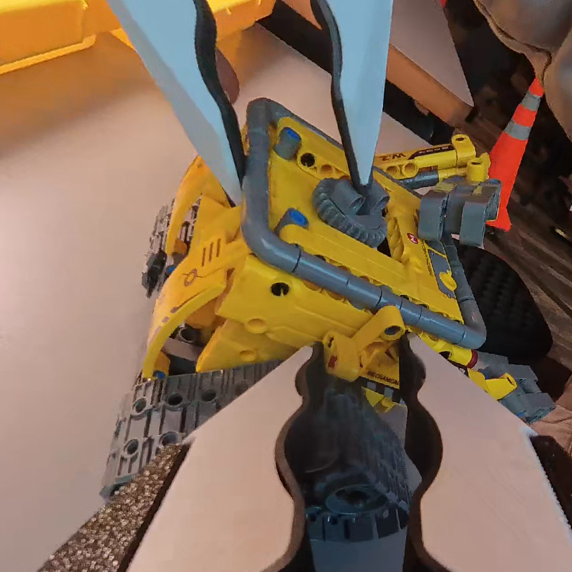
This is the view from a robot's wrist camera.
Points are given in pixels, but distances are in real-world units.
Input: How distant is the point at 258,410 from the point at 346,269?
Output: 6 cm
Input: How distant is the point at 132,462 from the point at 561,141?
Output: 387 cm
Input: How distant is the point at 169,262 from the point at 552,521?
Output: 18 cm
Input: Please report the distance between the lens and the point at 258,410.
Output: 10 cm
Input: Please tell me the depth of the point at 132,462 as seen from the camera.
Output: 15 cm
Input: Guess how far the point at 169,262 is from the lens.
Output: 21 cm
